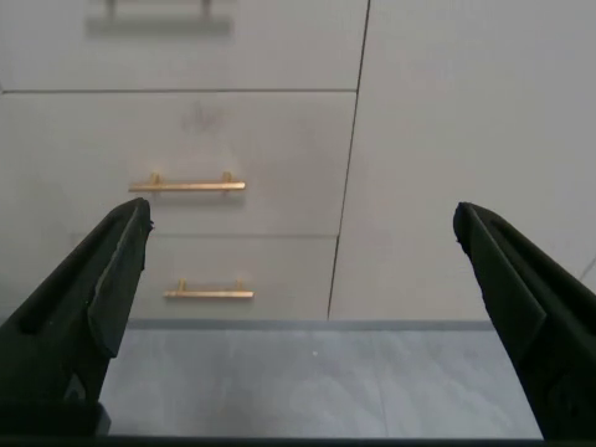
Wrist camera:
i need the depth for the point at (431, 134)
A) 88.8 cm
B) 141.6 cm
C) 35.0 cm
D) 55.8 cm
=> D
The point at (20, 55) and the point at (279, 383): distance?
A) 208.5 cm
B) 64.2 cm
C) 115.7 cm
D) 35.6 cm
=> B
What distance is the point at (344, 26) from the camera at?
A) 23.0 cm
B) 85.1 cm
C) 44.3 cm
=> C
Give the depth of the point at (279, 383) relative to the camera.
A) 35.4 cm
B) 16.7 cm
C) 75.2 cm
D) 159.5 cm
=> C
